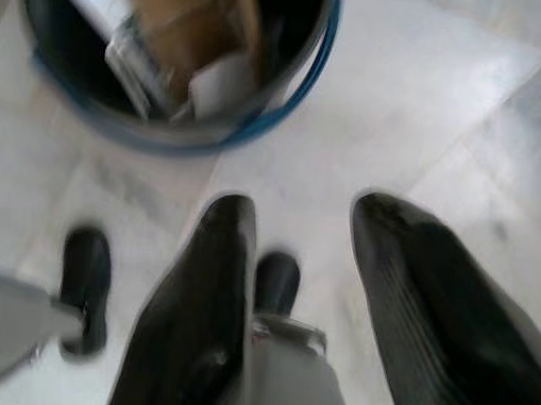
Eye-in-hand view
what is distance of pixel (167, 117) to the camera ~20.6 inches
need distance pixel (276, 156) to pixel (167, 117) ~7.6 inches
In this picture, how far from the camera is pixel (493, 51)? ~25.9 inches
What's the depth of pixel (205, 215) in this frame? ~3.3 inches
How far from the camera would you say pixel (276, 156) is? ~25.7 inches
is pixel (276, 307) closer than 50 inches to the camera yep
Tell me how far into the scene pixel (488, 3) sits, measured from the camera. ~26.0 inches
